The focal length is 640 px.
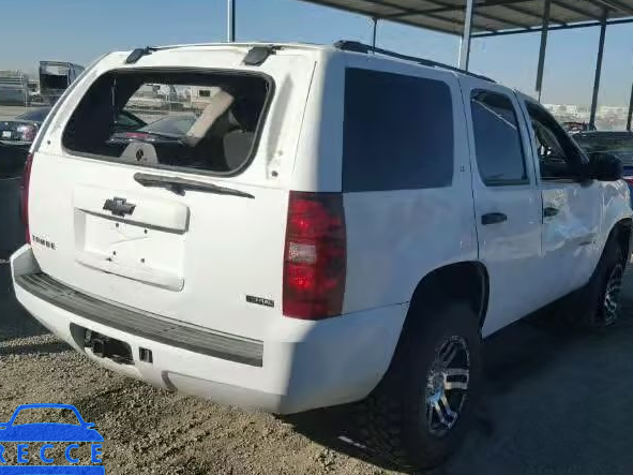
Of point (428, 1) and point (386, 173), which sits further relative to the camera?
point (428, 1)

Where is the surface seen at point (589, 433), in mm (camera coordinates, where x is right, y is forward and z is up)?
(1584, 3710, -1137)

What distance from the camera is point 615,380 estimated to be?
4.53m

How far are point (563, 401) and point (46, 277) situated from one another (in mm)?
3224

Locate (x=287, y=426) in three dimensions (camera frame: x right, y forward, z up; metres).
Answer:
(-0.16, 3.61, -1.06)

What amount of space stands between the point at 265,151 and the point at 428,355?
4.04ft

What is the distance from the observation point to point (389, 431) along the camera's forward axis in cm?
296

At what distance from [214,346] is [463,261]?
131 cm

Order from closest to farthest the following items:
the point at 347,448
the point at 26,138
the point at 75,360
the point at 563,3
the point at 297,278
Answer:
the point at 297,278
the point at 347,448
the point at 75,360
the point at 26,138
the point at 563,3

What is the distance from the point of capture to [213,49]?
3026 mm

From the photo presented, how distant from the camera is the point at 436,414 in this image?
3258mm

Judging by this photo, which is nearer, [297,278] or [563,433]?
[297,278]

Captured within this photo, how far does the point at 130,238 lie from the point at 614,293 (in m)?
4.49

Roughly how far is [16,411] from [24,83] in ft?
132

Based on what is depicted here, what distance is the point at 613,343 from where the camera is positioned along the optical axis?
530cm

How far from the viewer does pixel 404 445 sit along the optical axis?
3.00 metres

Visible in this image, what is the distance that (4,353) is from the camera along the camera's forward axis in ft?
14.3

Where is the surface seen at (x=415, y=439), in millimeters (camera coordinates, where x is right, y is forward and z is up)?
(463, 3005, -947)

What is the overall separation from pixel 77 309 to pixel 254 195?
113cm

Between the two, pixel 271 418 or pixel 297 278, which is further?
pixel 271 418

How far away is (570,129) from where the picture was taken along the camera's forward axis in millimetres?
22592

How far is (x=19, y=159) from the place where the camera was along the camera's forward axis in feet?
28.7

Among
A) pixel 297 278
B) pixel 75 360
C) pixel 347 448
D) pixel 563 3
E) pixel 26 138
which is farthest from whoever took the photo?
pixel 563 3
